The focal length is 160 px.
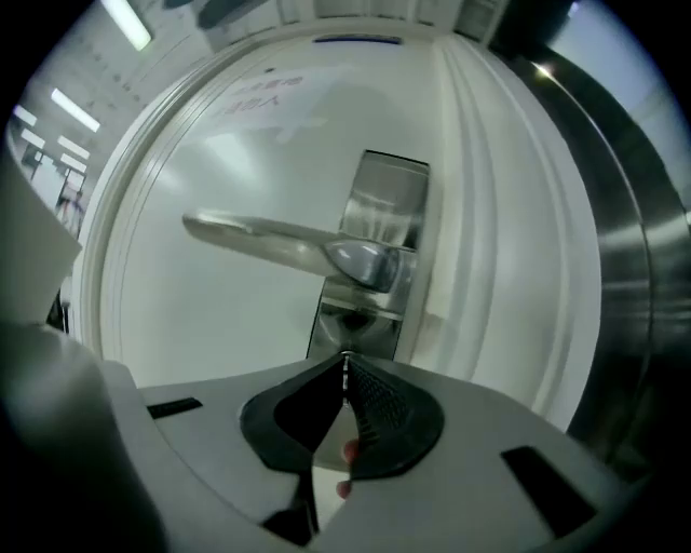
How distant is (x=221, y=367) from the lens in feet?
0.439

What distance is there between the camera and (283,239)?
7.0cm

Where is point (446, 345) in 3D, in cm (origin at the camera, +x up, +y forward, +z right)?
(-5.0, 9.9, 7.0)

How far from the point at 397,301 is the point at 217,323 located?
17.8 centimetres

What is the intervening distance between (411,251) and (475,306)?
64mm

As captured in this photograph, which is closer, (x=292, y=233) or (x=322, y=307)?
(x=292, y=233)

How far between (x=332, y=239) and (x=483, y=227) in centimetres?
11.9

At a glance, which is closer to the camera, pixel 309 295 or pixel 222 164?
pixel 309 295

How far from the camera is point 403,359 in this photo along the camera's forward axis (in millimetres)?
118

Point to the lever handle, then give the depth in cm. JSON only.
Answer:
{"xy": [270, 241], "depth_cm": 7.2}

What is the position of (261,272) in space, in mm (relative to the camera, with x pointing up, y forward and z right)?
(2, 143, -81)

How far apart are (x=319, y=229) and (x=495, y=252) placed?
14.6cm

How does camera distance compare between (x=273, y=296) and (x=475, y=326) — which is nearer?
(x=475, y=326)

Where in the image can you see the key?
(348, 359)

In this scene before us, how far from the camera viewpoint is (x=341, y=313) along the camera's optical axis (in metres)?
0.123

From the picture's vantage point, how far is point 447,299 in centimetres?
10.4

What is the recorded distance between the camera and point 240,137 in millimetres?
170

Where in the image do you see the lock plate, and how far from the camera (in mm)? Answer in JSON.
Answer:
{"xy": [389, 196], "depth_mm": 137}

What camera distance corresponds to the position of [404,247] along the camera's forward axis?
0.129 metres

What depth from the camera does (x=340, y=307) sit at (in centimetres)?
12.4
